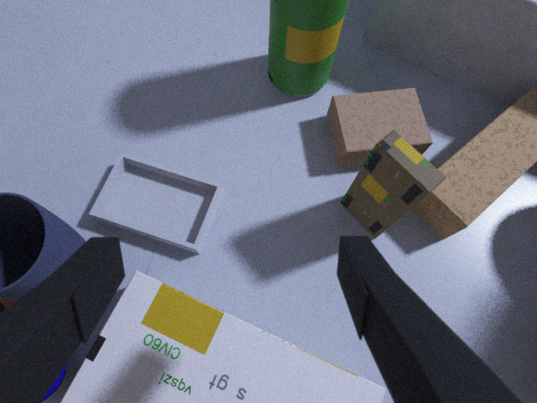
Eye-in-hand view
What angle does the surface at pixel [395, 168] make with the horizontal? 89 degrees
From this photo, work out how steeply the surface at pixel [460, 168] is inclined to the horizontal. 0 degrees
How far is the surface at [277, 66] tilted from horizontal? 90 degrees
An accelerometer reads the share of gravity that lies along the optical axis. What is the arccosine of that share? 20 degrees
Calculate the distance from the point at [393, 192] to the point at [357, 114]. 0.089 metres
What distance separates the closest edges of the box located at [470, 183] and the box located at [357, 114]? 0.016 metres
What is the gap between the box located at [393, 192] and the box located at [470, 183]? 0.025 metres
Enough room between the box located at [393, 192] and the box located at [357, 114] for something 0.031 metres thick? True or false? false
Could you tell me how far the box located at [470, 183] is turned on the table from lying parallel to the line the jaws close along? 39 degrees
